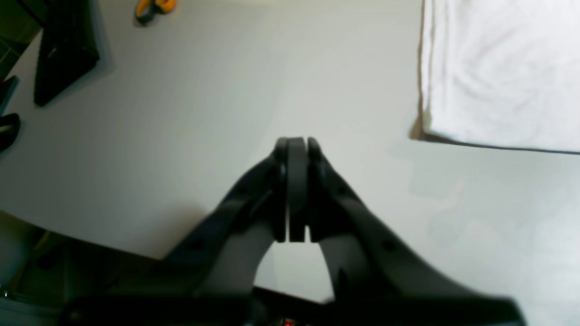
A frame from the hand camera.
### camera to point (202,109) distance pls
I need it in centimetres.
30

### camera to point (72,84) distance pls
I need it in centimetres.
42

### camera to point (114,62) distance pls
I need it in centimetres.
41

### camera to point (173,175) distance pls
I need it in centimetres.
27

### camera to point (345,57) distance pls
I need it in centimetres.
27

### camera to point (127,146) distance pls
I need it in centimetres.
31

